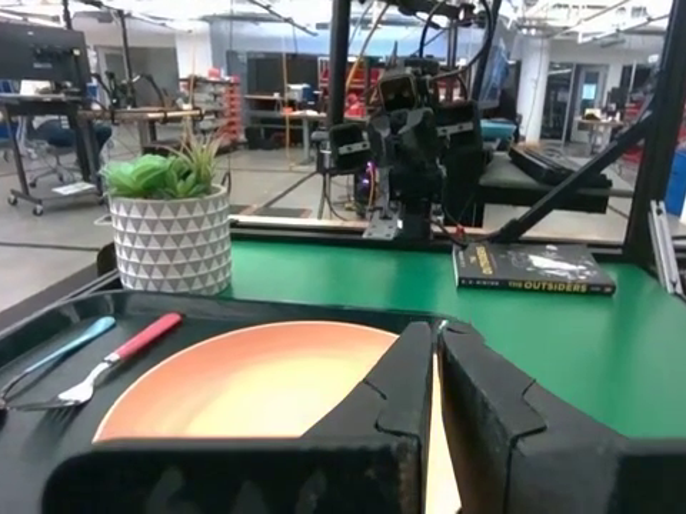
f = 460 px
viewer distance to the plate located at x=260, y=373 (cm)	43
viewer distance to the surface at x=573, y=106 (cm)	487
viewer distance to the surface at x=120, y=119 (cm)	531
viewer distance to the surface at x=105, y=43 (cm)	557
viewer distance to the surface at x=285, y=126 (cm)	577
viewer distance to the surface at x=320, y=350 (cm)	45
